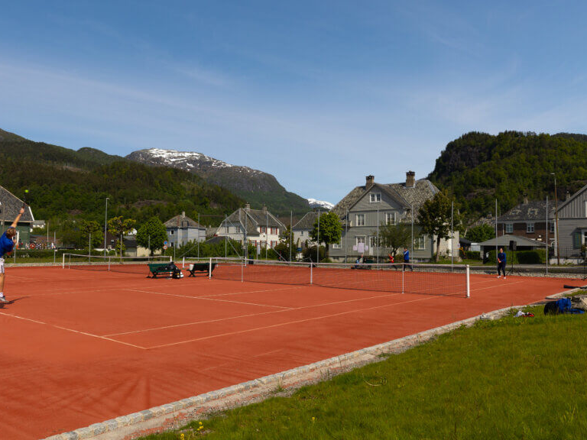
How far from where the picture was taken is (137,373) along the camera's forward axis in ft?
23.1

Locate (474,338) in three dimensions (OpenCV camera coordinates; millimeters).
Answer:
(3324, 2183, 8876)

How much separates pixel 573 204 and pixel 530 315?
48450 millimetres

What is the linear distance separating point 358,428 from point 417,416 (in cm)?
63

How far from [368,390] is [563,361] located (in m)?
2.55

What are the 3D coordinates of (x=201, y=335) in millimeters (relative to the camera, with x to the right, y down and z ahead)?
(-2031, 2546, 10191)

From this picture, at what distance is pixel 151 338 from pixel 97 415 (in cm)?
457

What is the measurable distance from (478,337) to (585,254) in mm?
47220

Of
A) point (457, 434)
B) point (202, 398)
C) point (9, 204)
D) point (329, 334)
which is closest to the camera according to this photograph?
point (457, 434)

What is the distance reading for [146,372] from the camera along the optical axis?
23.5 feet

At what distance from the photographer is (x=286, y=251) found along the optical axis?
5767 centimetres

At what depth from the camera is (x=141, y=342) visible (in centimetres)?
937

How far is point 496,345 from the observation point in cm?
775

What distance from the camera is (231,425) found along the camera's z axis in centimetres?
477

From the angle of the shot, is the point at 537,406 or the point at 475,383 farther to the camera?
the point at 475,383

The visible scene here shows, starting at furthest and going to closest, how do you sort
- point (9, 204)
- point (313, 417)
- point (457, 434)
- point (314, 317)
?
point (9, 204), point (314, 317), point (313, 417), point (457, 434)

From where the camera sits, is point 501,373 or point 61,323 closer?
point 501,373

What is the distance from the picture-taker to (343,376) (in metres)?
6.57

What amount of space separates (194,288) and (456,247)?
44744 millimetres

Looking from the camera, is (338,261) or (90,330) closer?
(90,330)

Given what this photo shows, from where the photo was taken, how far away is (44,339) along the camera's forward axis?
30.7 ft

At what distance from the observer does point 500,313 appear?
12812 mm

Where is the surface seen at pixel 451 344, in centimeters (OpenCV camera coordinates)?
(281, 222, 857)
